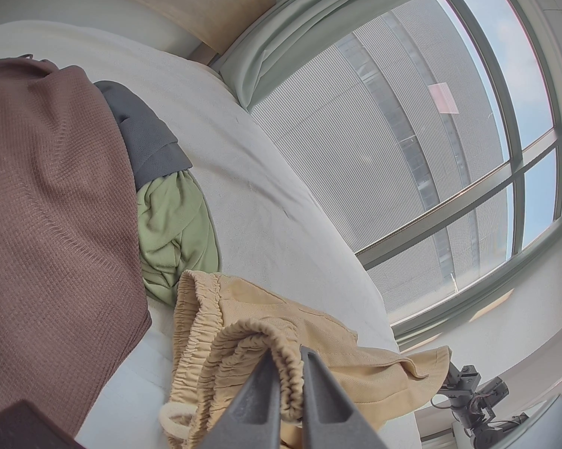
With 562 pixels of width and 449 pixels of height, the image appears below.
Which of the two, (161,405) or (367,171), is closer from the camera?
(161,405)

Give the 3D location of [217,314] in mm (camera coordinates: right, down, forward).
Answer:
(-47, 64, 127)

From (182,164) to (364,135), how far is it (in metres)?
1.158

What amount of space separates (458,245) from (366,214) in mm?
954

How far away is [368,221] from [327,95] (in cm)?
86.8

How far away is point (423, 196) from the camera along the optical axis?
3.901 ft

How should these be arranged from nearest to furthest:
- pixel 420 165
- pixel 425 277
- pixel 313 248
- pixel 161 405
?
pixel 161 405 < pixel 313 248 < pixel 420 165 < pixel 425 277

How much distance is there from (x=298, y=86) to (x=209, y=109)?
2.428 ft

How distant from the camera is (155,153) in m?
0.167

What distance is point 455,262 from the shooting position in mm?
1373

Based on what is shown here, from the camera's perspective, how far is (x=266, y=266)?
300 mm

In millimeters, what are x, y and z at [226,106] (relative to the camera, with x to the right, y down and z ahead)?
(-191, -420, 625)

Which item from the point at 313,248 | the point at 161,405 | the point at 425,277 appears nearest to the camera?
the point at 161,405

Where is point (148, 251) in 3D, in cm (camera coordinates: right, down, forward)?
(-10.7, 2.0, 13.7)

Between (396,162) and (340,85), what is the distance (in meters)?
0.591

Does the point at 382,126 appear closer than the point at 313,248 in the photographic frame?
No

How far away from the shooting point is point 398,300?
1.589m

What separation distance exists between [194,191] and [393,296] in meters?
1.909

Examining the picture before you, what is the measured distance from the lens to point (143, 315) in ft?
0.372

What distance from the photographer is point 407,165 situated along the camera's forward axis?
110.5 centimetres

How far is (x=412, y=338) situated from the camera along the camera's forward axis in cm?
140.8

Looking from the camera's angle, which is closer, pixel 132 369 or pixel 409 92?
pixel 132 369

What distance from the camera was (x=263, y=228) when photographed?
358mm
